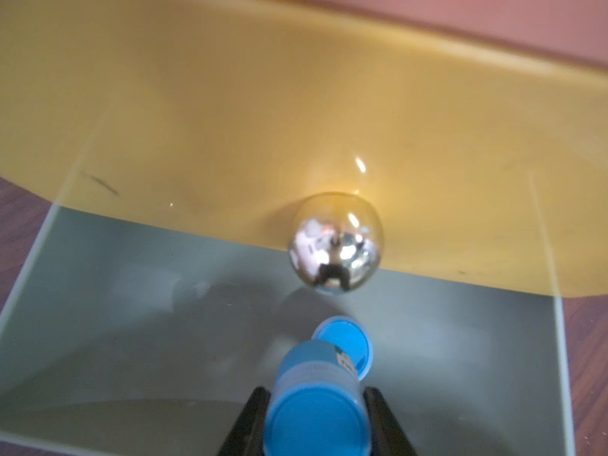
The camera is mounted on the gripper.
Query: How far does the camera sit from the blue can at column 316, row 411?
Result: I'd say 7.3 centimetres.
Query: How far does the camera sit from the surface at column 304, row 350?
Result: I'd say 9.1 centimetres.
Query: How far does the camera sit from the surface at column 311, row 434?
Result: I'd say 7.1 centimetres.
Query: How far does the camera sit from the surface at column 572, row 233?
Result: I'd say 5.8 centimetres.
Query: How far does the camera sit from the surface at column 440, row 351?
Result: I'd say 15.8 centimetres.
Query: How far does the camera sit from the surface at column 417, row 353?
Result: I'd say 15.9 centimetres.
